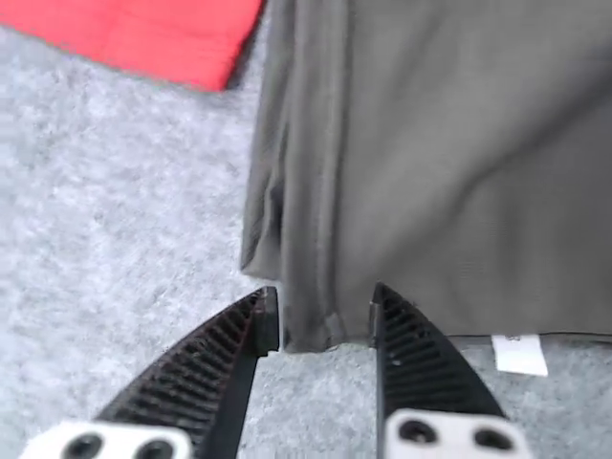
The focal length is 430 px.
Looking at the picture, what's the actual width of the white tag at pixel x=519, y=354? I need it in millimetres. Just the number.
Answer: 16
